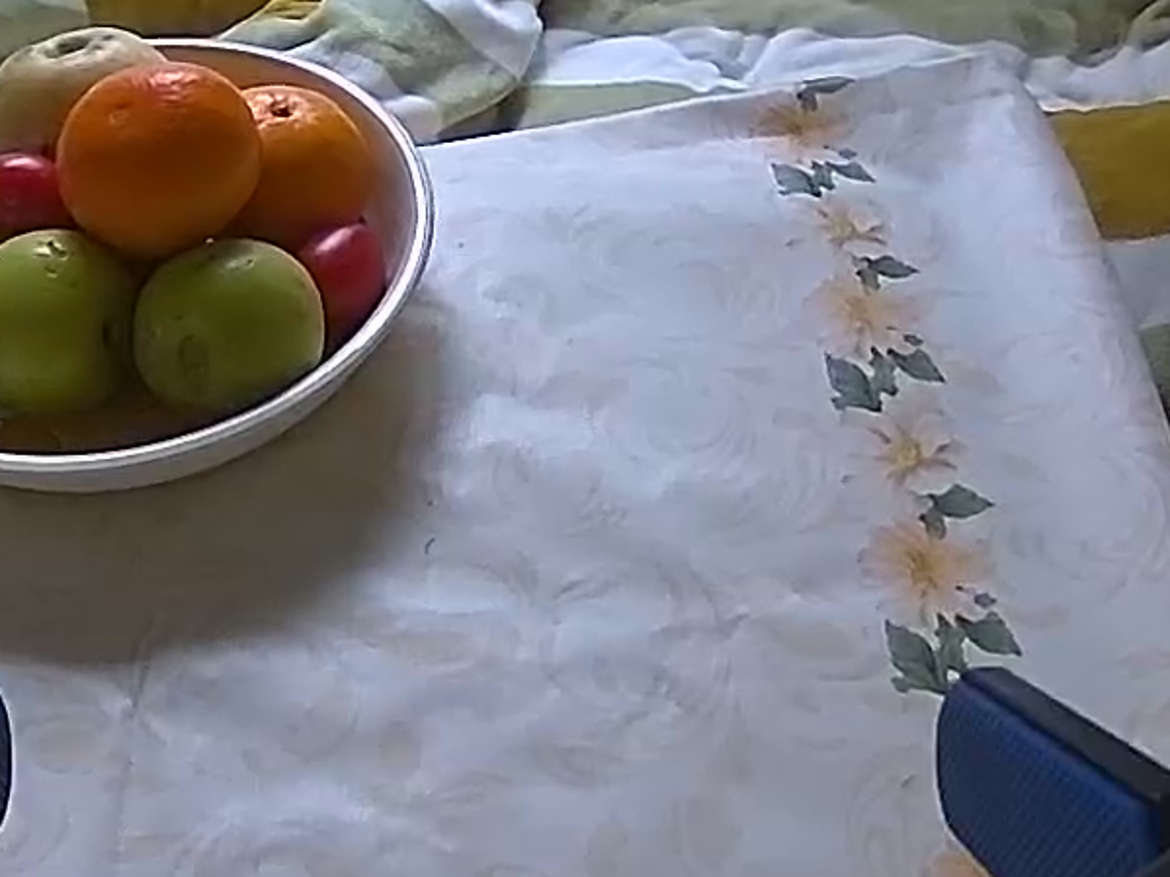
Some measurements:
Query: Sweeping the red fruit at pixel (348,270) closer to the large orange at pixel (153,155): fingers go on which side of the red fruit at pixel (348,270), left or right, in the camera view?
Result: Right
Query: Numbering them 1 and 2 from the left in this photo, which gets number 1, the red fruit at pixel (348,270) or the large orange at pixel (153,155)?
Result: The large orange
